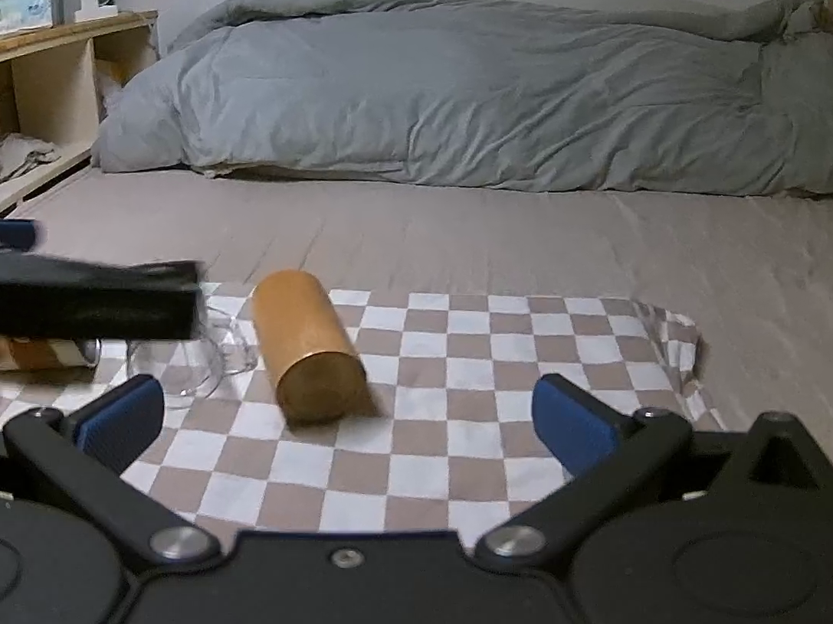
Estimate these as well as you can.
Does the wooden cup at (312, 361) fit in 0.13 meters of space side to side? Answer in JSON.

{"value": true}

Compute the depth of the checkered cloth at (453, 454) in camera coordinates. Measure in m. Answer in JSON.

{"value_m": 0.380}

